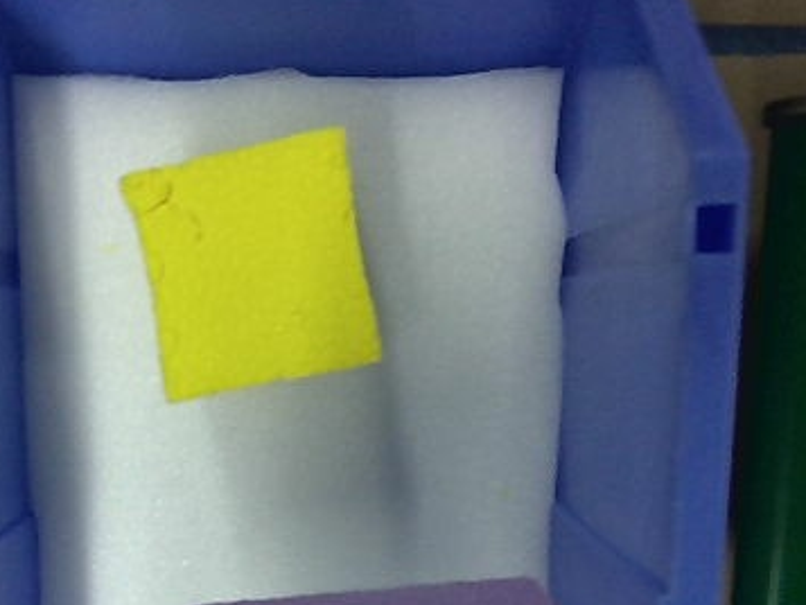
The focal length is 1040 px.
How broad is the yellow foam block, in mm? Digits only.
Answer:
53
camera to the yellow foam block distance pls
[mm] Digits only.
Answer:
265
